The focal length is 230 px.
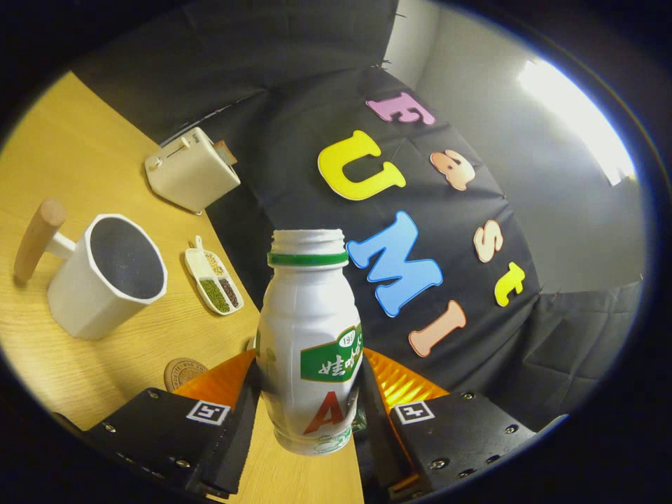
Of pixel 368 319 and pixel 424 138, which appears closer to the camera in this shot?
pixel 368 319

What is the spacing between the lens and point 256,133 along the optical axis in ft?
2.610

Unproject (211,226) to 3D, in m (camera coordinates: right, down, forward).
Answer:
(-0.422, -0.105, 0.702)

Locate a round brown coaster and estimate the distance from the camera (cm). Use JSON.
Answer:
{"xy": [184, 373], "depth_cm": 17.7}

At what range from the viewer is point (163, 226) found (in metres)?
0.367

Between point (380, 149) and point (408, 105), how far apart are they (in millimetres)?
434

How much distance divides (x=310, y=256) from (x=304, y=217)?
69.2 cm

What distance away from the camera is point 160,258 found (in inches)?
5.48

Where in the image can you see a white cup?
(106, 276)

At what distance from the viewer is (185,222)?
49.3 centimetres

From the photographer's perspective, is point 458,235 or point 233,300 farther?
point 458,235

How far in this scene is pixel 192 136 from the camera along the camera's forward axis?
365 mm

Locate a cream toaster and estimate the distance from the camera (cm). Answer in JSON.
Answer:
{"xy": [192, 171], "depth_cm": 39.2}

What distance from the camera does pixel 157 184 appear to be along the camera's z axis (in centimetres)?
36.3

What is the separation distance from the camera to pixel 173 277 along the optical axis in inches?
11.95

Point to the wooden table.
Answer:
(70, 169)

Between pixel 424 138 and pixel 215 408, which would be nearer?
pixel 215 408

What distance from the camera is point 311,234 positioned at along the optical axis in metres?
0.099

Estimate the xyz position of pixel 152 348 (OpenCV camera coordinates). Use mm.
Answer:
(-189, 116, 161)

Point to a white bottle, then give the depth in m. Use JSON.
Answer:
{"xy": [309, 329], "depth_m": 0.093}

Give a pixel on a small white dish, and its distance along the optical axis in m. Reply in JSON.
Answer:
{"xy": [213, 283], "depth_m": 0.401}

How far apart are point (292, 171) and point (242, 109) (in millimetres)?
502

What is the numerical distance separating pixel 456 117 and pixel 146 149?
4.695ft
